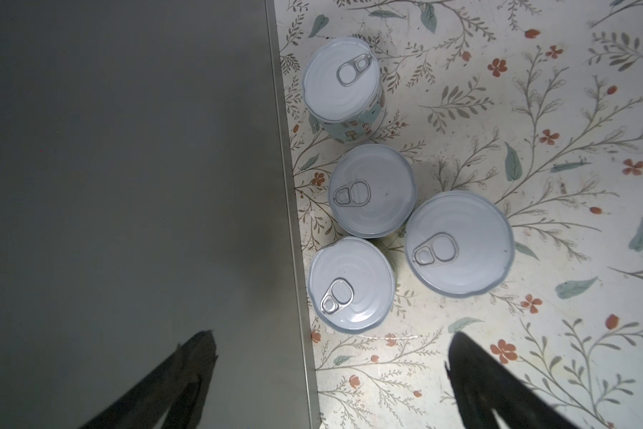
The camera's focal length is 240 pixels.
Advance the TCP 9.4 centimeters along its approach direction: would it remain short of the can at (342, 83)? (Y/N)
Y
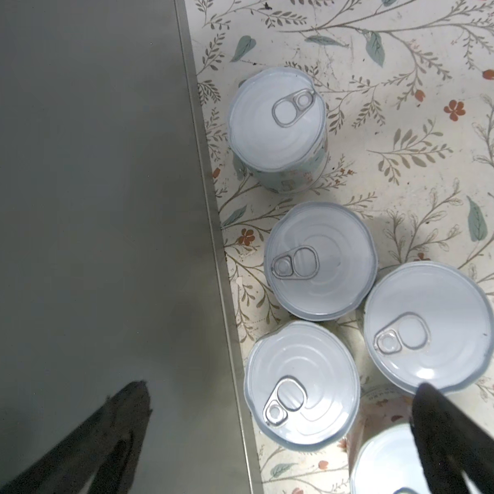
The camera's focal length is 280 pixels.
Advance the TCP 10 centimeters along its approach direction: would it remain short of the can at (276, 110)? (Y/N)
Y
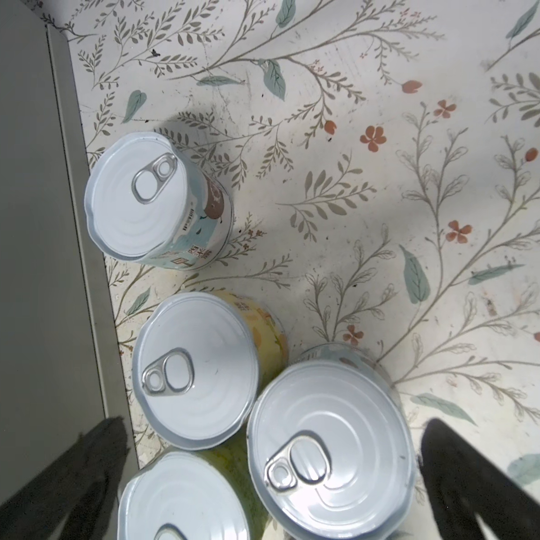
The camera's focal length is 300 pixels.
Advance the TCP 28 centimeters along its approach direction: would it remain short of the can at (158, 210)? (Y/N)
N
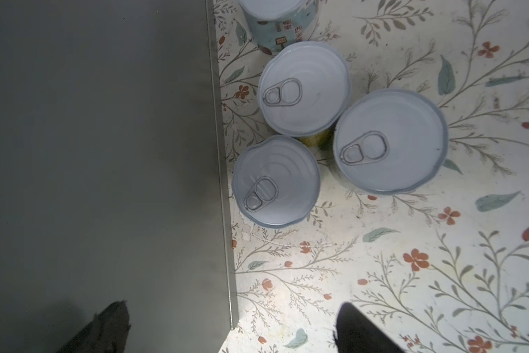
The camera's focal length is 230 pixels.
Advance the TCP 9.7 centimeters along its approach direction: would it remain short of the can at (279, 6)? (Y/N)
Y
